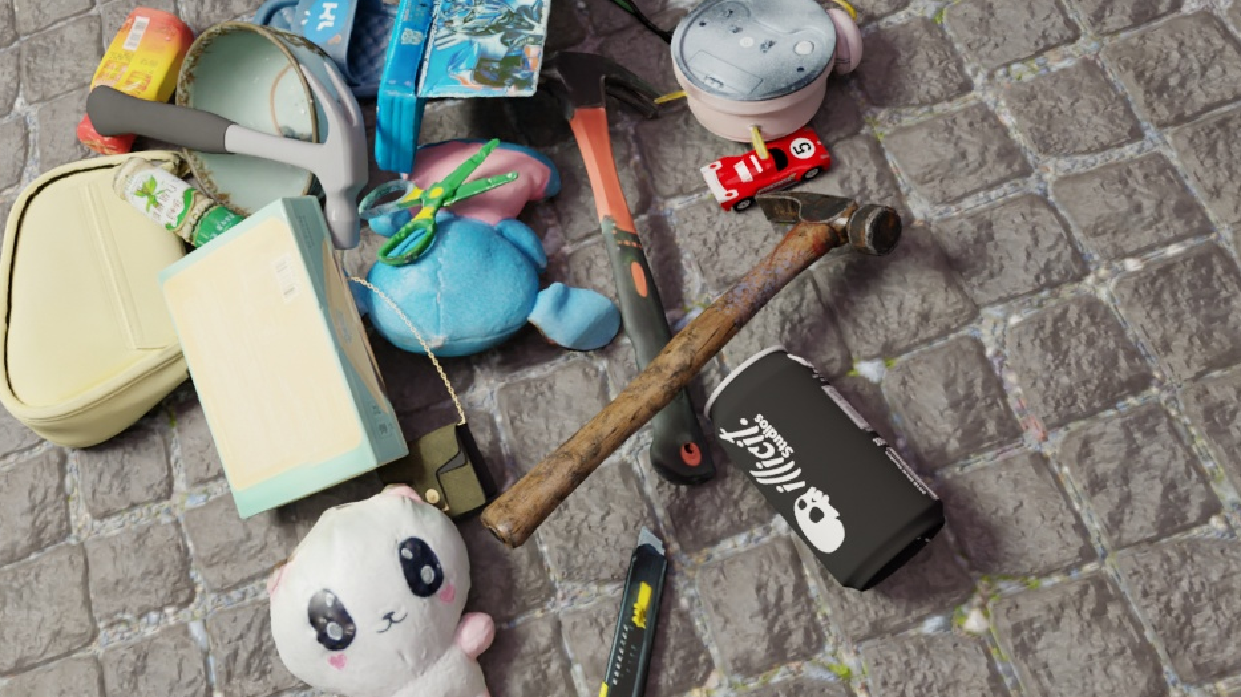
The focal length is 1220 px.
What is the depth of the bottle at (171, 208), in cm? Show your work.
Edge pixels: (119, 166), (221, 234)
Physical size ~ 9.6 cm
Size in the image = sqrt((221 - 119)**2 + (234 - 166)**2) = 123 px
Depth = focal length * physical size / size in the image = 1220 * 9.6 / 123 = 95.2 cm
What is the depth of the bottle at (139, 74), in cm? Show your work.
Edge pixels: (173, 13), (93, 150)
Physical size ~ 13.9 cm
Size in the image = sqrt((173 - 93)**2 + (150 - 13)**2) = 159 px
Depth = focal length * physical size / size in the image = 1220 * 13.9 / 159 = 106.7 cm
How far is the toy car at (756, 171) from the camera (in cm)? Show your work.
Edge pixels: (710, 192), (822, 143)
Physical size ~ 9.0 cm
Size in the image = sqrt((822 - 710)**2 + (192 - 143)**2) = 122 px
Depth = focal length * physical size / size in the image = 1220 * 9.0 / 122 = 90.0 cm
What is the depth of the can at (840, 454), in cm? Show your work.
Edge pixels: (738, 366), (908, 561)
Physical size ~ 16.4 cm
Size in the image = sqrt((908 - 738)**2 + (561 - 366)**2) = 259 px
Depth = focal length * physical size / size in the image = 1220 * 16.4 / 259 = 77.3 cm
